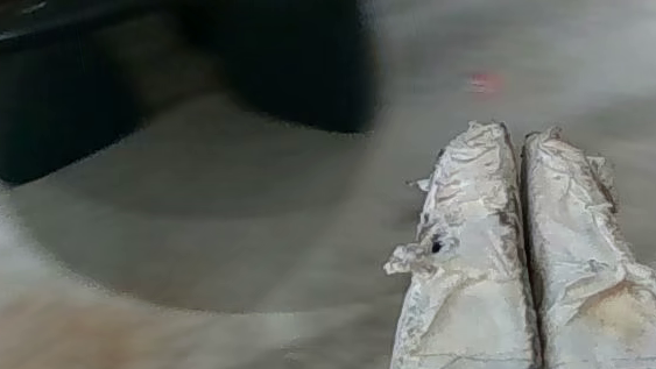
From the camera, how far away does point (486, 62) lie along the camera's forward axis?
1120 millimetres

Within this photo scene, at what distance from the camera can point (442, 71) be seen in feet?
3.71

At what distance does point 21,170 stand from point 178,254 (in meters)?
0.30

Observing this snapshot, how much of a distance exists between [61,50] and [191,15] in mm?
290

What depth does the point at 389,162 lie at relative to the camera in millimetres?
1019

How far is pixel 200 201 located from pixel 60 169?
0.24m

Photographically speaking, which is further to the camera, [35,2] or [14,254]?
[14,254]

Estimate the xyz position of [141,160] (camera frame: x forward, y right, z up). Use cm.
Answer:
(113.6, -26.3, 3.4)

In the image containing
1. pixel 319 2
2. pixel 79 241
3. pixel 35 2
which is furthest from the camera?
pixel 79 241

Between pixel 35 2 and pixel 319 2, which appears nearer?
pixel 35 2

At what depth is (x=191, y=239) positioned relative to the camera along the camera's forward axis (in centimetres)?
100.6

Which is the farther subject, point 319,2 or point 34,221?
point 34,221

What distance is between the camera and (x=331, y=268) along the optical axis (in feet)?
3.01

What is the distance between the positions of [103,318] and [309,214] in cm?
27.5

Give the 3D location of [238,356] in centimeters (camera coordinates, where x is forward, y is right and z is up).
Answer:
(86.2, -9.8, -19.4)

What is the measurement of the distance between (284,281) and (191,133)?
0.34 metres

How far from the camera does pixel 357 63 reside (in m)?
0.96

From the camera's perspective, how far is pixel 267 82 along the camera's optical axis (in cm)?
106.8

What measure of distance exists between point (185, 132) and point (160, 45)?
240 millimetres

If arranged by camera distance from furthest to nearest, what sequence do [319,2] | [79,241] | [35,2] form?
[79,241] → [319,2] → [35,2]

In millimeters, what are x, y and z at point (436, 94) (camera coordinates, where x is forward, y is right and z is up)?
(1094, 161, 132)

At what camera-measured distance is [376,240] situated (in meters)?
0.93

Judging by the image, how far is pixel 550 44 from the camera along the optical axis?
3.671ft
